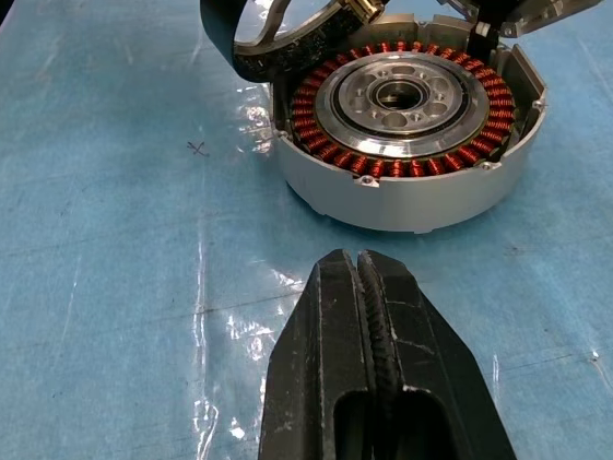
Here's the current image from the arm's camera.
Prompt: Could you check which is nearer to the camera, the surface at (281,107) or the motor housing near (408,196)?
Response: The motor housing near (408,196) is nearer.

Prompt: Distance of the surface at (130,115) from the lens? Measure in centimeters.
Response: 20.4 centimeters or so.

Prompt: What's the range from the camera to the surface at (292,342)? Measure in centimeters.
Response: Estimated at 7.0 centimeters.

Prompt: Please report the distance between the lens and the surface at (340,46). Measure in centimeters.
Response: Depth: 17.0 centimeters.

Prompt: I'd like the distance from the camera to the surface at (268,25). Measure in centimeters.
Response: The camera is 15.1 centimeters from the surface at (268,25).

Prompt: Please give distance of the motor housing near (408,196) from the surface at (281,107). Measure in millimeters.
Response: It comes to 59 millimeters.

